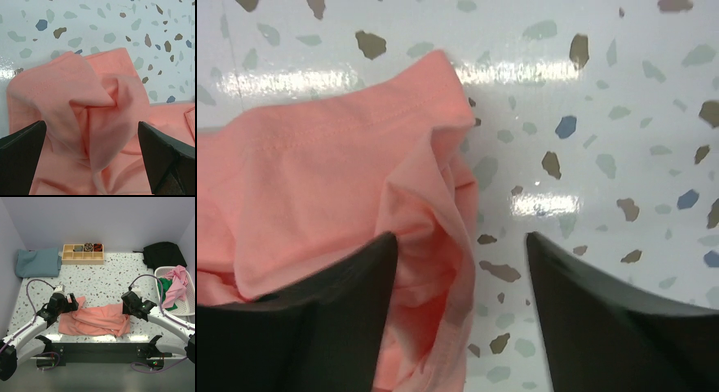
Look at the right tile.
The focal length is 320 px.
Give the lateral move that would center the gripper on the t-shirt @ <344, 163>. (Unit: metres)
Just about 0.067 m left.
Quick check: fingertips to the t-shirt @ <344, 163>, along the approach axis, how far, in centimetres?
That'd be 5.0 cm.
